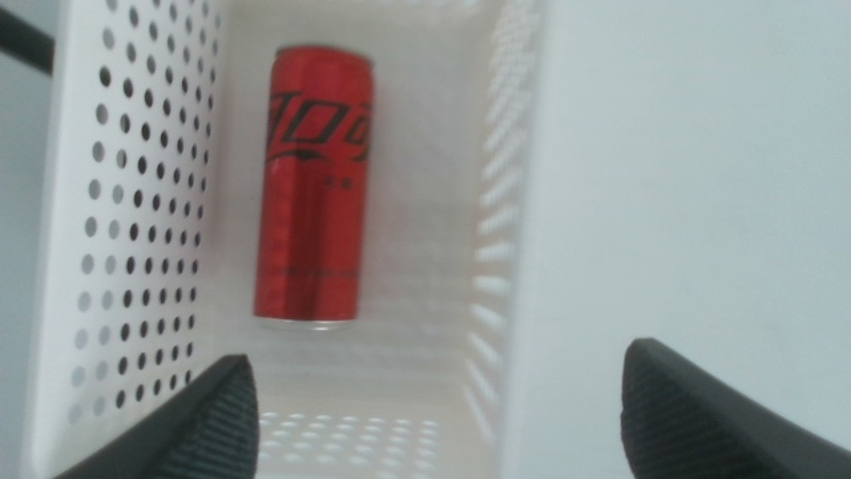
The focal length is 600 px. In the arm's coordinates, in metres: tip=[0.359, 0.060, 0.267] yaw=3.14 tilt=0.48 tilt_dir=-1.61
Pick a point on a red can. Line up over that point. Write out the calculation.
Red can: pixel (317, 186)
Where the gripper would land: (431, 340)
Offset right in the image ~ -0.051 m
Offset up in the image ~ 0.075 m
Image right, in the arm's axes = (cos(yaw), sin(yaw)) = (cos(3.14), sin(3.14)) = (-1.000, 0.002)
Image up, in the arm's axes = (-sin(yaw), cos(yaw)) = (-0.002, -1.000)
Move = offset right * image right + offset up * image up = -0.051 * (-1.000, 0.002) + 0.075 * (-0.002, -1.000) = (0.051, -0.075) m
Target = tip + move = (0.359, 0.060) + (0.051, -0.075) = (0.410, -0.015) m
Distance to move = sqrt(0.051**2 + (-0.075)**2) = 0.091 m
Lined up before moving (within 0.02 m)? 0.091 >= 0.02, so no
